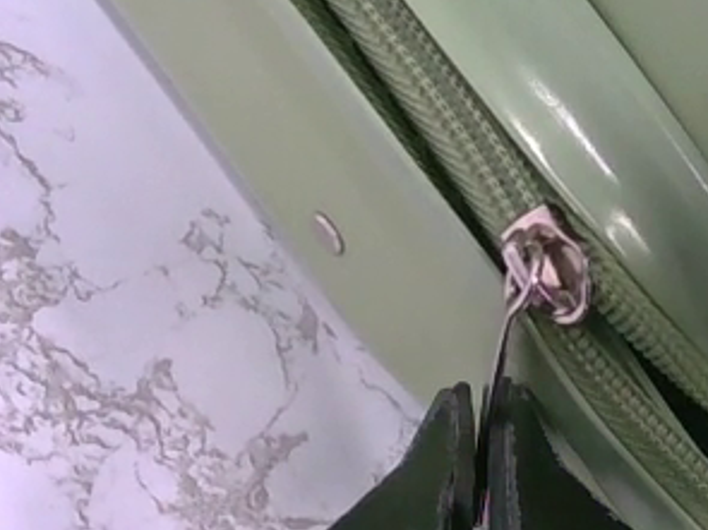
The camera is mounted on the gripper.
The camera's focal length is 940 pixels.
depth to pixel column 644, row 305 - 11.7 cm
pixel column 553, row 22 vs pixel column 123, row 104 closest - Pixel column 553, row 22
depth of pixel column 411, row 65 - 11.9 cm
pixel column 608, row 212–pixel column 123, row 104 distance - 14.6 cm
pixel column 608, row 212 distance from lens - 11.8 cm
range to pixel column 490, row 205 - 12.3 cm
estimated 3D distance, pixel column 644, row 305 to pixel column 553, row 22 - 3.8 cm
